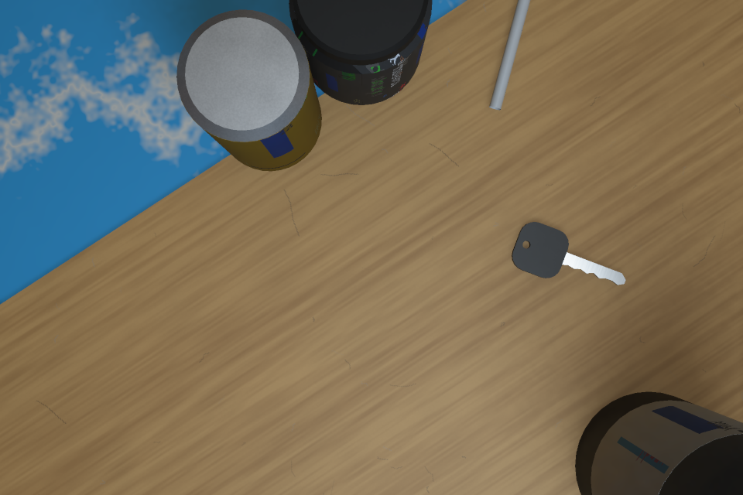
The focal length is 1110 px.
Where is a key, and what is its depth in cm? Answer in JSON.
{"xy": [553, 254], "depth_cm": 56.9}
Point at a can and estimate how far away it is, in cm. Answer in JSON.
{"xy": [251, 89], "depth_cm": 44.0}
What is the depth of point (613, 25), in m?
0.58
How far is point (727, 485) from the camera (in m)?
0.38
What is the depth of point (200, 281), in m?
0.57
